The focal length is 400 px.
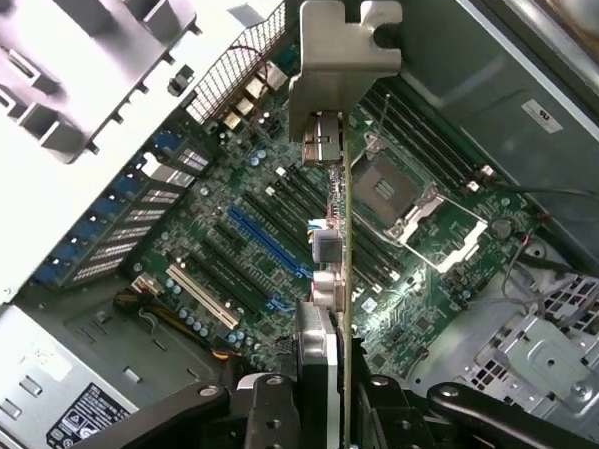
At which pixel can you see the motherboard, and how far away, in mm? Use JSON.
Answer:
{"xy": [278, 181], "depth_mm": 374}

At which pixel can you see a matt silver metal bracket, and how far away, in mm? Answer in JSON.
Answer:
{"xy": [341, 60], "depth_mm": 101}

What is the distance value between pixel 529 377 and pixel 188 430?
33.0 centimetres

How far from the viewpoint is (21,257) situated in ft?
0.773

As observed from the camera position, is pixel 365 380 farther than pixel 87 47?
No

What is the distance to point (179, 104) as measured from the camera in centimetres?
24.0

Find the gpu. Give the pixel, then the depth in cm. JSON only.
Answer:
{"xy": [329, 251], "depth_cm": 13.6}

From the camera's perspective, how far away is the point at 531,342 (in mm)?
319

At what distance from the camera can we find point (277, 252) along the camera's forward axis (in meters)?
0.379

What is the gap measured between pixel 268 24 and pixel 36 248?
0.743ft

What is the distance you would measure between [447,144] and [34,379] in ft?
1.279

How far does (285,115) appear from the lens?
1.268ft

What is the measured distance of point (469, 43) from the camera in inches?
10.89

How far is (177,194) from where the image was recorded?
1.206 feet

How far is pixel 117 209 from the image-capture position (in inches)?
10.88

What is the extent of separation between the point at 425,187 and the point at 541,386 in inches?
7.89

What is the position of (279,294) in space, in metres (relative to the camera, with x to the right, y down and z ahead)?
(-0.020, 0.070, 0.391)

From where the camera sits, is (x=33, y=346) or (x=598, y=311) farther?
(x=598, y=311)

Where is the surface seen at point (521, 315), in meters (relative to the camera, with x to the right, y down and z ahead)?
(0.234, 0.096, 0.411)

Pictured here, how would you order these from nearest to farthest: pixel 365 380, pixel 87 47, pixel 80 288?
pixel 365 380, pixel 80 288, pixel 87 47
